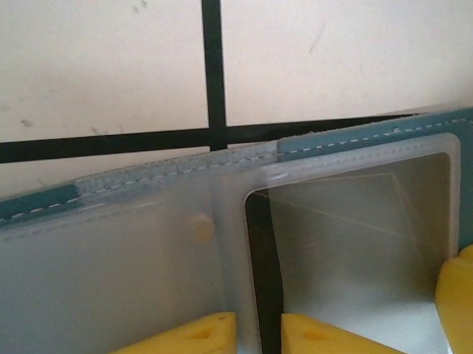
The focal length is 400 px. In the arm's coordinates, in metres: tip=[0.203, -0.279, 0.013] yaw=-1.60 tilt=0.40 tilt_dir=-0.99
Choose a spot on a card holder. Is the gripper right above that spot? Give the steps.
Card holder: pixel (472, 173)
Going straight down, the gripper lands at: (254, 326)
Gap right in the image ≈ 0.061 m
Gap up in the image ≈ 0.034 m
Image right, in the arm's axes = (cos(yaw), sin(yaw)) = (cos(-1.60), sin(-1.60)) = (-0.029, -1.000)
Image up, in the arm's axes = (-sin(yaw), cos(yaw)) = (1.000, -0.029)
Move = gap right × image right + gap up × image up = 0.061 × (-0.029, -1.000) + 0.034 × (1.000, -0.029) = (0.032, -0.062) m
New position = tip + move = (0.203, -0.279) + (0.032, -0.062) = (0.235, -0.341) m
Length of the move = √(0.032² + (-0.062)²) = 0.070 m
Lined up (within 0.02 m)? 0.070 ≥ 0.02, so no
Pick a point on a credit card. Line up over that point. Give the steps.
Credit card: pixel (269, 244)
Going straight down, the gripper lands at: (254, 326)
Gap right in the image ≈ 0.003 m
Gap up in the image ≈ 0.020 m
Image right, in the arm's axes = (cos(yaw), sin(yaw)) = (cos(-1.60), sin(-1.60)) = (-0.029, -1.000)
Image up, in the arm's axes = (-sin(yaw), cos(yaw)) = (1.000, -0.029)
Move = gap right × image right + gap up × image up = 0.003 × (-0.029, -1.000) + 0.020 × (1.000, -0.029) = (0.020, -0.004) m
New position = tip + move = (0.203, -0.279) + (0.020, -0.004) = (0.223, -0.283) m
Length of the move = √(0.020² + (-0.004)²) = 0.02040 m
Lined up before the move (within 0.02 m)? 0.02040 ≥ 0.02, so no
